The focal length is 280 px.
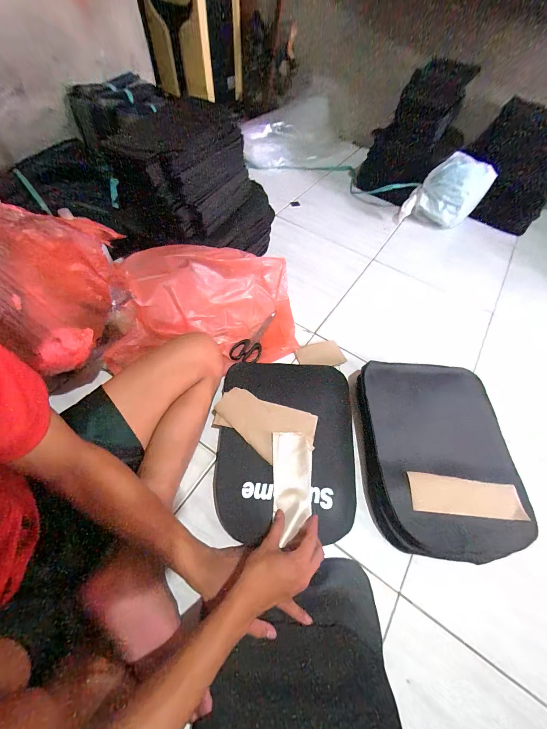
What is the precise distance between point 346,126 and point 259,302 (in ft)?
2.68

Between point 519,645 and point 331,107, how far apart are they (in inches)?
54.97

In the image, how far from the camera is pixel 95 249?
1.603ft

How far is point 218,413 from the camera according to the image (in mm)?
569

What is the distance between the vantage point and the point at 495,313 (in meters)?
0.81

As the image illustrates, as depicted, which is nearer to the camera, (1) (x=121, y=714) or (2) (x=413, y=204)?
(1) (x=121, y=714)

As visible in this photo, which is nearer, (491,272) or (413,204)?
(413,204)

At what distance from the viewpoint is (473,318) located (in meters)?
0.80

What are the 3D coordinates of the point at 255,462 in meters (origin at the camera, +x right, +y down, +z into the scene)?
(-0.034, 0.192, 0.541)

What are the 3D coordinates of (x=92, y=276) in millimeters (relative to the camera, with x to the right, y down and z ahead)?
(-340, -165, 519)

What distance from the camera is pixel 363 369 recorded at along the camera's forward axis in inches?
23.93

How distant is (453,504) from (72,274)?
2.573 ft

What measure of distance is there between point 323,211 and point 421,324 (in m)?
0.55

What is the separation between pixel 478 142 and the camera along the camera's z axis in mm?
804

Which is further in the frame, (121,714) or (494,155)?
(494,155)

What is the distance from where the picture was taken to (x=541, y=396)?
0.74 m

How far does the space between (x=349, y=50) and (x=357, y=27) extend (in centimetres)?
4.9

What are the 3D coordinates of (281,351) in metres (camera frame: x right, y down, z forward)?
(0.020, -0.031, 0.679)

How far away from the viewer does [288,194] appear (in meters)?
1.14

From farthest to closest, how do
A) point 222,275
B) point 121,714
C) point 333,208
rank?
1. point 333,208
2. point 222,275
3. point 121,714

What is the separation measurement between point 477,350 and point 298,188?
2.947 ft

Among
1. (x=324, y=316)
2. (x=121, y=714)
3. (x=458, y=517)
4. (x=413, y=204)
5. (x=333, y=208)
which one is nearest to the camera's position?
(x=121, y=714)

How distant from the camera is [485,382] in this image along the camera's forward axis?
0.71 meters
